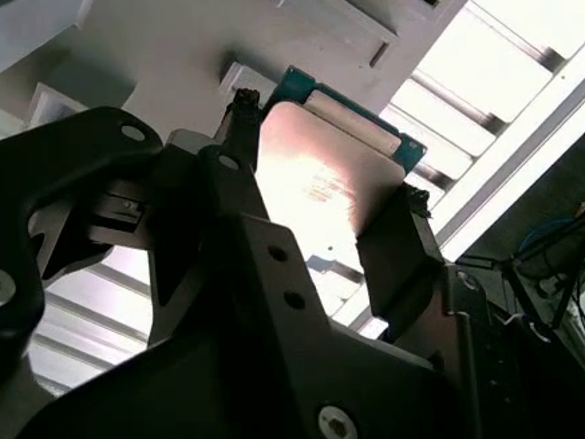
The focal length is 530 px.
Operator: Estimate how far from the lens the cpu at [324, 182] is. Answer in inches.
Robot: Somewhere near 5.8 in.
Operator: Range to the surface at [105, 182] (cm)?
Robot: Estimated at 9.8 cm.
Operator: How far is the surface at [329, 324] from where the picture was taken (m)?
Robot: Somewhere near 0.085 m.
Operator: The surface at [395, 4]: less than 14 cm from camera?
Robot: Nope.
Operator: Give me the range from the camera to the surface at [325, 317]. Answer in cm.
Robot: The depth is 7.9 cm.
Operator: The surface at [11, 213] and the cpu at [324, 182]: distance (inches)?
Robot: Close to 3.4 in.
